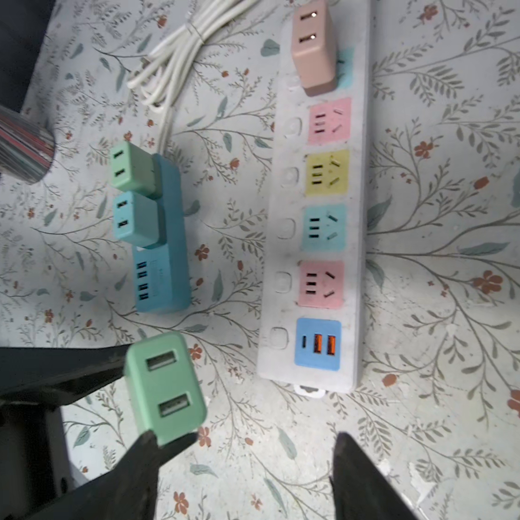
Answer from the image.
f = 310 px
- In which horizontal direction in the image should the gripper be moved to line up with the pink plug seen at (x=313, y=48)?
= right
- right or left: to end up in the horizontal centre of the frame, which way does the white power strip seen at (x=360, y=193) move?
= left
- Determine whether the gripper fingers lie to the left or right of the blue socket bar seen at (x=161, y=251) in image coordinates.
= right
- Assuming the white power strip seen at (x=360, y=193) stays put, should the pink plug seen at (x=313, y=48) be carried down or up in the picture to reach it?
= down
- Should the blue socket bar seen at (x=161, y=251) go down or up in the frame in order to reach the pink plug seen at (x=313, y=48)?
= up
